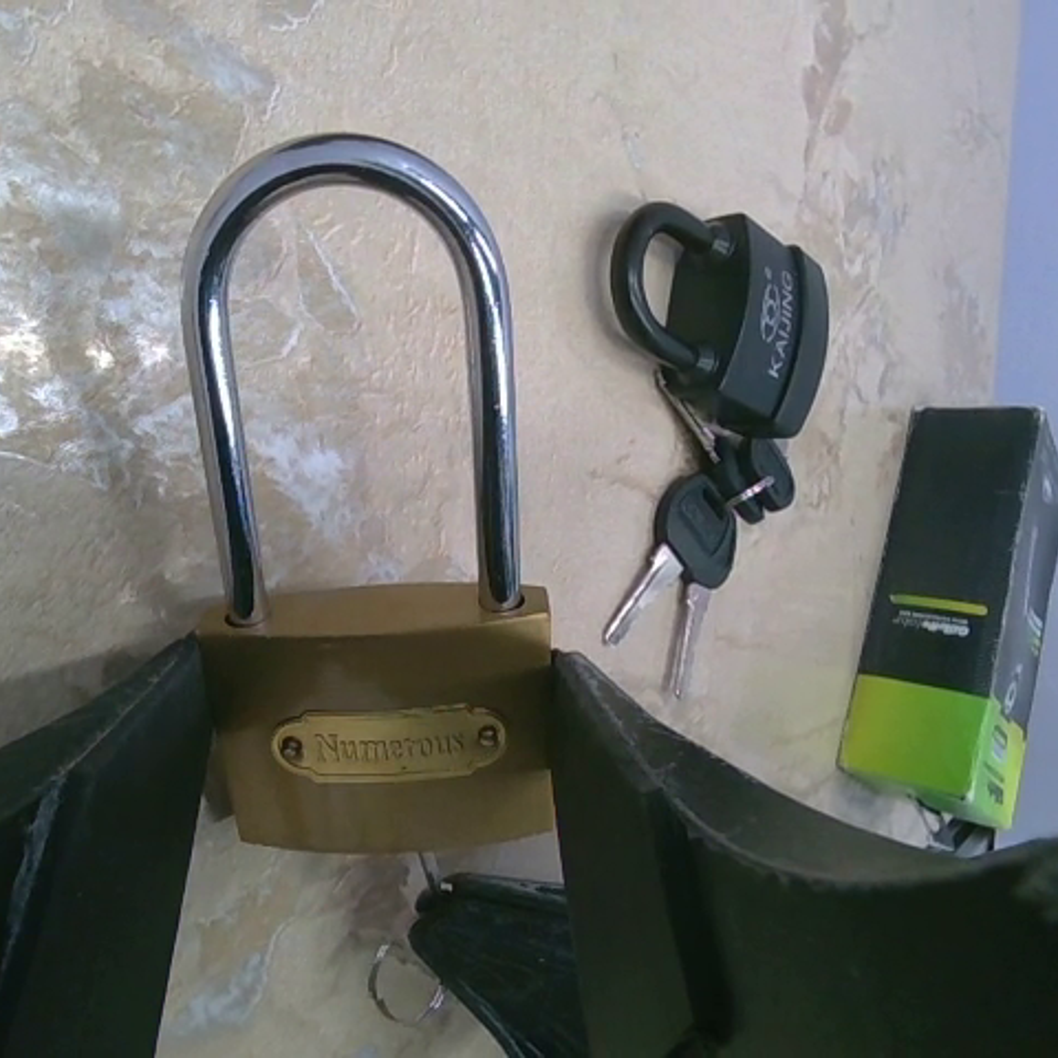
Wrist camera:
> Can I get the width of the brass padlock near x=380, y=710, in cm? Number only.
4
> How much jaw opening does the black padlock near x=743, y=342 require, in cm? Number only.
5
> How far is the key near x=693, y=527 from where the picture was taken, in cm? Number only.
26
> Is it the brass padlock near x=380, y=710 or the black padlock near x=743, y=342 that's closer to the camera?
brass padlock
